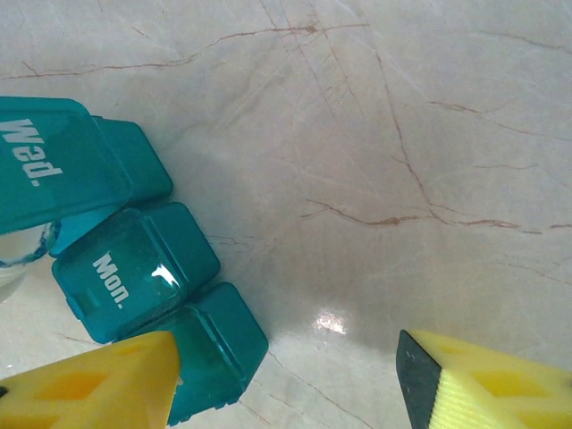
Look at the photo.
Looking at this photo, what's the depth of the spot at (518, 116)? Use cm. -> Approximately 7.9 cm
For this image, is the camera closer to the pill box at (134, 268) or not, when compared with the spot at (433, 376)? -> No
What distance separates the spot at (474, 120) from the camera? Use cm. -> Approximately 8.2 cm
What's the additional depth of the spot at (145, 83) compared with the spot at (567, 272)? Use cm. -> Approximately 2.4 cm
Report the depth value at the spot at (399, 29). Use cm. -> Approximately 8.3 cm
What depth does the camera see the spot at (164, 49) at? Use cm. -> Approximately 10.3 cm
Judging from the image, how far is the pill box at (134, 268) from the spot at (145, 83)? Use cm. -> Approximately 5.6 cm
